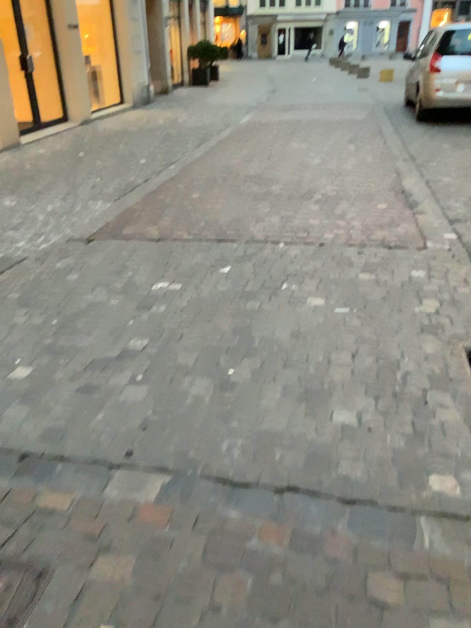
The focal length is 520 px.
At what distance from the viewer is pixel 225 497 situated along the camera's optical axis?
1.63 meters

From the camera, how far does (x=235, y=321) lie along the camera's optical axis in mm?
2678

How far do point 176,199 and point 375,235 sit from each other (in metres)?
1.83

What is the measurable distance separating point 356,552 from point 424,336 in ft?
4.45

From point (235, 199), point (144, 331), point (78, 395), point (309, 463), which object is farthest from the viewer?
point (235, 199)

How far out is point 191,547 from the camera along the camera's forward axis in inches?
57.5

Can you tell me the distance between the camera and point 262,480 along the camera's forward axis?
1.70 metres

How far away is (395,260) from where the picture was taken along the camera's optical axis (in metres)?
3.47

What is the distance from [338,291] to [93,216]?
2460mm

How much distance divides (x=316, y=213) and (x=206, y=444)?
282cm

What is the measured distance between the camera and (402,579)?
54.3 inches

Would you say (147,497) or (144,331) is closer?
(147,497)

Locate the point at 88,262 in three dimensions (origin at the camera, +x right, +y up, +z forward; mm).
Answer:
(-1008, 308, 3568)

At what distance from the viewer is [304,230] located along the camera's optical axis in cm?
397

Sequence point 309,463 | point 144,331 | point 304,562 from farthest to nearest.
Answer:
1. point 144,331
2. point 309,463
3. point 304,562

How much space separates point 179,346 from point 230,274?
0.89m

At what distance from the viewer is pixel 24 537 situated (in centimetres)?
151

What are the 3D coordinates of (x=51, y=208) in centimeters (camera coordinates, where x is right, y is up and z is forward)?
(-166, 89, 468)

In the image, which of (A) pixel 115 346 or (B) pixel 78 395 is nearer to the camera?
(B) pixel 78 395

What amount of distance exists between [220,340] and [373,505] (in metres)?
1.12

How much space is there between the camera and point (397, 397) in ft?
6.89

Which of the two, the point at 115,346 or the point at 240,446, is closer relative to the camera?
the point at 240,446

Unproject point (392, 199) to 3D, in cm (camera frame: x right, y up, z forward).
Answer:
(139, 95, 455)
